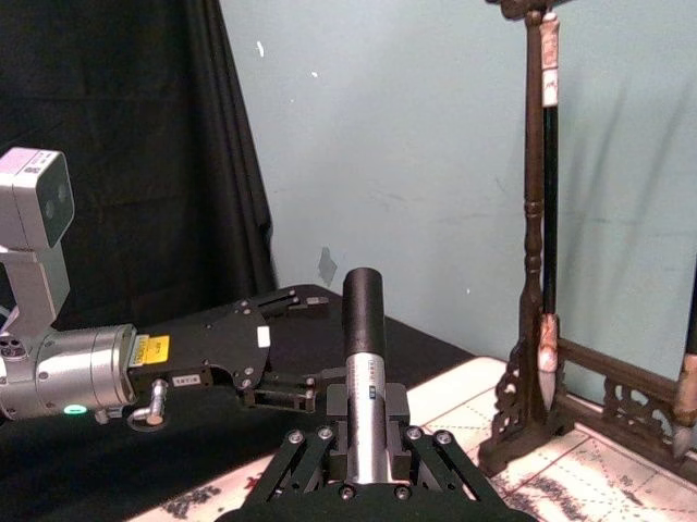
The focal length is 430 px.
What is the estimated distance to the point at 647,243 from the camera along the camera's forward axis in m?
0.343

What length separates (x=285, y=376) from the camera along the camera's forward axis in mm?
294

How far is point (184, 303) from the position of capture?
0.934m

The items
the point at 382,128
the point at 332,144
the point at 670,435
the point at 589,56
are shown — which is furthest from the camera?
the point at 332,144

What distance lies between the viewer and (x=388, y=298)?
0.676 meters

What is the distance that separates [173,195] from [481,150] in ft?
2.193

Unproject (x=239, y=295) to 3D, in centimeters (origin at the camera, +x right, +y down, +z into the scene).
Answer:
(-24.0, 7.7, 96.5)

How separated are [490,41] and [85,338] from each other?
1.451 feet

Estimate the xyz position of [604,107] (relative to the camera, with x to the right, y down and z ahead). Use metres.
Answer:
(0.210, -0.125, 0.345)

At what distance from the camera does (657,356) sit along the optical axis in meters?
0.354

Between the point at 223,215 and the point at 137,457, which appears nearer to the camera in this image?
the point at 137,457

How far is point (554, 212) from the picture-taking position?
0.278m

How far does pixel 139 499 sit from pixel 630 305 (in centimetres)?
44.9

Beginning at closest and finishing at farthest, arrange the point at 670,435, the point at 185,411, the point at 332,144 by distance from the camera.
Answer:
the point at 670,435 → the point at 185,411 → the point at 332,144

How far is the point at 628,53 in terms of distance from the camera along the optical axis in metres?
0.322

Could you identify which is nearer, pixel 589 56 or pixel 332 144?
pixel 589 56

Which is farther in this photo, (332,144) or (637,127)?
(332,144)

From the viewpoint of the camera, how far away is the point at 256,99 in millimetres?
900

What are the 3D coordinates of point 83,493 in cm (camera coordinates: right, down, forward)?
(-23.2, 20.6, 37.6)

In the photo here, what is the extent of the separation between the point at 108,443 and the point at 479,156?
49.8cm

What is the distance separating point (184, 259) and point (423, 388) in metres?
0.648

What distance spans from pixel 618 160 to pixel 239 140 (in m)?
0.760

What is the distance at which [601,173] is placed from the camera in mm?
360
